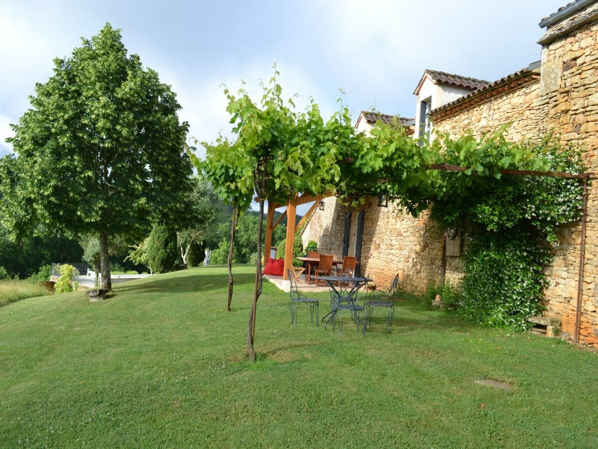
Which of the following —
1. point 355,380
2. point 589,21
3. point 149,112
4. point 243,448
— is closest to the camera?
point 243,448

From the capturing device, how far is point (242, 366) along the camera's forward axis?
16.0 feet

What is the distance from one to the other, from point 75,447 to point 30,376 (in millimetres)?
2396

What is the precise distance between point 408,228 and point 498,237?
3848 millimetres

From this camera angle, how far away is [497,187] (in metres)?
7.10

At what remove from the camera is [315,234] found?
61.1ft

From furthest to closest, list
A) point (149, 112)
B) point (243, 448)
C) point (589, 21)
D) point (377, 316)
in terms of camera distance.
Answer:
1. point (149, 112)
2. point (377, 316)
3. point (589, 21)
4. point (243, 448)

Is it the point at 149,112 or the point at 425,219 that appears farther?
the point at 149,112

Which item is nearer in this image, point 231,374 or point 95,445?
point 95,445

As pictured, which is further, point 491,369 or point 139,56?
point 139,56

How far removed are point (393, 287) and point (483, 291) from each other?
1770 millimetres

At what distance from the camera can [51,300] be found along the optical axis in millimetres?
13703

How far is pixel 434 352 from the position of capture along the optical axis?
5.62m

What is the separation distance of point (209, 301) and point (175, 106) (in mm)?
7594

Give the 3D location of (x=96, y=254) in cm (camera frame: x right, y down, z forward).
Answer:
(-1563, 229, 3078)

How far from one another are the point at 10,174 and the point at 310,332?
10.9 m

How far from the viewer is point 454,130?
989 centimetres

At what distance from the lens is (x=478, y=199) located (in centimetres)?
747

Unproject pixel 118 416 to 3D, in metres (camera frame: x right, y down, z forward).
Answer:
(-1.63, 1.74, 3.61)

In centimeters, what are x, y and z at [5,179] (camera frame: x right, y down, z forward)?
(-875, -133, 1189)

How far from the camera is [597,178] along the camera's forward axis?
6242 mm

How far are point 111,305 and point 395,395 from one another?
890 centimetres

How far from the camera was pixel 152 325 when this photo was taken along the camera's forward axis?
7785 mm
